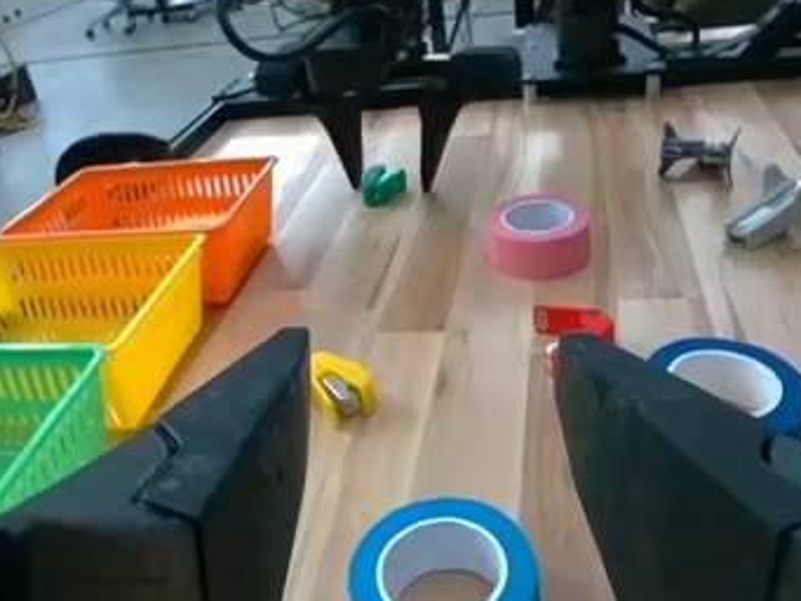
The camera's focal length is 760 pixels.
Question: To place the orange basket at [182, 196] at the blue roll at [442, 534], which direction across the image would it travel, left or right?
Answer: right

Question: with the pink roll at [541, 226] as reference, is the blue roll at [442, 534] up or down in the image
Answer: down

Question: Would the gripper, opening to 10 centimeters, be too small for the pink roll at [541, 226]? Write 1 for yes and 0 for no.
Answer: 0

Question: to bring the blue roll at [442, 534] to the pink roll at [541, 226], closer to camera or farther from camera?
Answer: farther

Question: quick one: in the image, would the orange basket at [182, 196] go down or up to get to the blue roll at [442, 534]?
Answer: down

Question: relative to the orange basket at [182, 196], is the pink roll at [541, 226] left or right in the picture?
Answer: right

